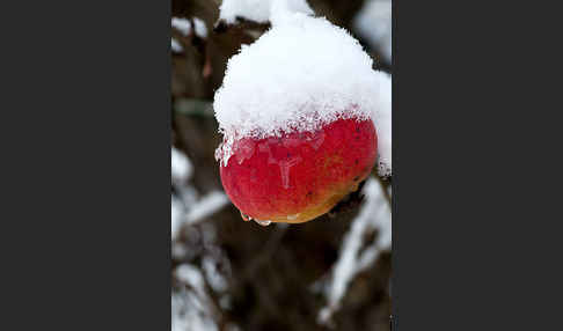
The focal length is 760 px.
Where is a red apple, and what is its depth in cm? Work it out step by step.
Pixel: (299, 170)
Endpoints: (226, 192), (377, 145)
Span in pixels = √((377 − 226)² + (192 − 145)²) = 158 px
Real span ≈ 6.8 cm
Depth = focal length × real span ÷ span in pixels = 760 × 6.8 ÷ 158 = 32.7 cm
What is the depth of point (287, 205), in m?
0.329
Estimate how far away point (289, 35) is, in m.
0.326
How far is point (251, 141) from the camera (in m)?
0.325
